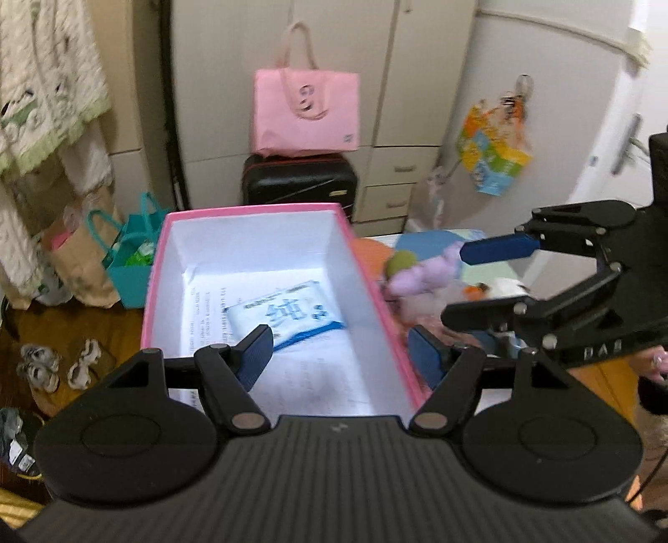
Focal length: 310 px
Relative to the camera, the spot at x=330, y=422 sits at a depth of 58 millimetres.
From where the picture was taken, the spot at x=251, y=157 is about 942 millimetres away.
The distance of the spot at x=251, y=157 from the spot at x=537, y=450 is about 1020 millimetres.
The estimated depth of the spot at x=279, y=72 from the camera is 774 millimetres.
